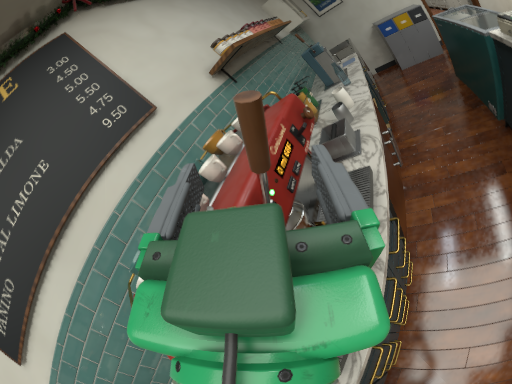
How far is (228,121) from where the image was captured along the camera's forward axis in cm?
100.3

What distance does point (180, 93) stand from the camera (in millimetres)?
848

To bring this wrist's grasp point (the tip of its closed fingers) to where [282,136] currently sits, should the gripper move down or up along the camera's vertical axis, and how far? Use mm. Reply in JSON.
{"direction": "up", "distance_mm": 110}

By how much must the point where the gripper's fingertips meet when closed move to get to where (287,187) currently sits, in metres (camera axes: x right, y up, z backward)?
(0.068, -0.011, -0.244)

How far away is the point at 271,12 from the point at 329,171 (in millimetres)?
3006

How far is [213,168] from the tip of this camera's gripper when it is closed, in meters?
0.307

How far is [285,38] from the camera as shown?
1888mm

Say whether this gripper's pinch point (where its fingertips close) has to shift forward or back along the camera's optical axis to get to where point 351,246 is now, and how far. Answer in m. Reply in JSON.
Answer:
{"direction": "back", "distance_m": 0.094}

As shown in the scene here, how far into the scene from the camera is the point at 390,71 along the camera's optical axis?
2405 millimetres

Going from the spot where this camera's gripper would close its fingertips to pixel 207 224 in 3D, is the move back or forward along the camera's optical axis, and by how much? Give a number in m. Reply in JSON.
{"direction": "back", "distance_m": 0.103}

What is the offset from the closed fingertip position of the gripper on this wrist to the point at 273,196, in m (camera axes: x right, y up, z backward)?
(0.036, -0.029, -0.218)

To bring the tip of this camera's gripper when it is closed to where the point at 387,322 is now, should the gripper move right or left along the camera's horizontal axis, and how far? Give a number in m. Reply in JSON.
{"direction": "right", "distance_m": 0.042}

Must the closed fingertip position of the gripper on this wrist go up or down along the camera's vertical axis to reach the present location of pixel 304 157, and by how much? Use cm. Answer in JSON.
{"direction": "up", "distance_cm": 6.9}

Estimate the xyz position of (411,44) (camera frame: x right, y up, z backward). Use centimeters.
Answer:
(250.3, 237.4, -170.5)

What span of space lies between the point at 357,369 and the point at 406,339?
2.962 ft

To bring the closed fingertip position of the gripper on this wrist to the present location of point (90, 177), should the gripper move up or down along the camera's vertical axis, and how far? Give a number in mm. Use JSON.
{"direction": "up", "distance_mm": 32}

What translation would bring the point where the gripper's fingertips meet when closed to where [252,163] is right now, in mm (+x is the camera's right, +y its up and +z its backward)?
(-3, 14, -72)

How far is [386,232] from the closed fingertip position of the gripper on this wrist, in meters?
0.549

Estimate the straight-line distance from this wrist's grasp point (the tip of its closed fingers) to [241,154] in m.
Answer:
0.342

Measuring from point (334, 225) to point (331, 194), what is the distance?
33mm
